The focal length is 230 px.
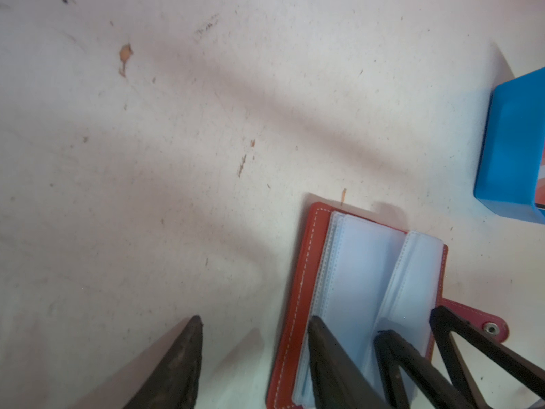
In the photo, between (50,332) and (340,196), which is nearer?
(50,332)

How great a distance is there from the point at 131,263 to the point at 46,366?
0.123 ft

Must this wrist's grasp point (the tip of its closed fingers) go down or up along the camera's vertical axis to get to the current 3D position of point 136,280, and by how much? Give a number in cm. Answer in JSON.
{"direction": "up", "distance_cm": 2.3}

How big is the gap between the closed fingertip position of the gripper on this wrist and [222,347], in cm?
2.1

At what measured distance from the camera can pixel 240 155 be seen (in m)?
0.102

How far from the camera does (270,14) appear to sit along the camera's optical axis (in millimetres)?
105

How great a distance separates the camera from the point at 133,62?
7.7 cm

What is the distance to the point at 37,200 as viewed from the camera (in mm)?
66

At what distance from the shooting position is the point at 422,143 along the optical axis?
7.19 inches

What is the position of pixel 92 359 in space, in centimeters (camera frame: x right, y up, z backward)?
(-6.4, -5.1, -7.7)

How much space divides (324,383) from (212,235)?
6.4cm

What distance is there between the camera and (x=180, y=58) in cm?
8.6

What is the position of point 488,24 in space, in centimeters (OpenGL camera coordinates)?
(21.1, 16.6, -23.9)

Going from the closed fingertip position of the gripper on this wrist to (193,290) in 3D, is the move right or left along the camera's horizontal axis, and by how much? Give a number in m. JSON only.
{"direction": "left", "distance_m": 0.026}

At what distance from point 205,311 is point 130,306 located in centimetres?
3.0

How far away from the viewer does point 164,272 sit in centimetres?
8.8

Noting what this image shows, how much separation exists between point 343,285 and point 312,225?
37 mm

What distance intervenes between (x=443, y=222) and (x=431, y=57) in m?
0.125

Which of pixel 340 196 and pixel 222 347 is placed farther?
pixel 340 196

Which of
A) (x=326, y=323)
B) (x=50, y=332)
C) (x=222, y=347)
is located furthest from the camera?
(x=326, y=323)

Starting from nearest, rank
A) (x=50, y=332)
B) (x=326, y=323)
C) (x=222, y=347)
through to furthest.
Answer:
(x=50, y=332)
(x=222, y=347)
(x=326, y=323)

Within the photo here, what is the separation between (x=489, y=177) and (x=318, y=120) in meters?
0.210

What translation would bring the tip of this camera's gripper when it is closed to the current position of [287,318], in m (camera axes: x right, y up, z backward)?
(0.015, -0.005, -0.024)

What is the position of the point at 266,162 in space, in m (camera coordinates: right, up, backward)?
(-0.003, 0.019, -0.109)

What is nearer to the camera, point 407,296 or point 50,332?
point 50,332

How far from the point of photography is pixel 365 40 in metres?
0.142

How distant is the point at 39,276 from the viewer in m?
0.067
